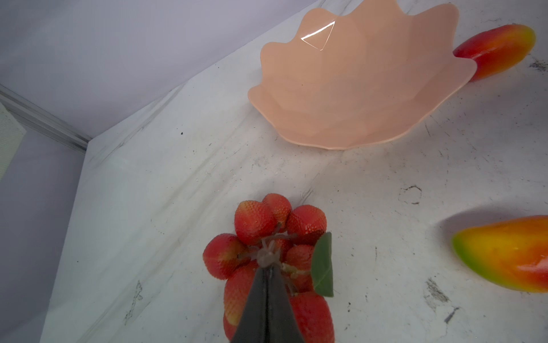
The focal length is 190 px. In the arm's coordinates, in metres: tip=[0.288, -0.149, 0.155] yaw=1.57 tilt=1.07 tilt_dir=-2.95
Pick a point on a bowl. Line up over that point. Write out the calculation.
Bowl: at (356, 89)
Going straight down, the gripper lands at: (310, 292)
Offset right in the image ≈ 0.101 m
Offset up in the image ≈ 0.239 m
Image right, in the arm's axes = (cos(yaw), sin(yaw)) = (cos(1.57), sin(1.57)) = (0.001, 1.000)
Image up, in the arm's axes = (-sin(yaw), cos(yaw)) = (-1.000, 0.001)
Move = offset right · image right + offset up · image up = 0.101 · (0.001, 1.000) + 0.239 · (-1.000, 0.001) = (-0.239, 0.101) m
Goal = tip + move = (0.288, -0.149) + (-0.239, 0.101) = (0.049, -0.048) m
Distance to move = √((-0.239)² + 0.101²) = 0.259 m
Lined up already (within 0.02 m)? 0.259 ≥ 0.02, so no
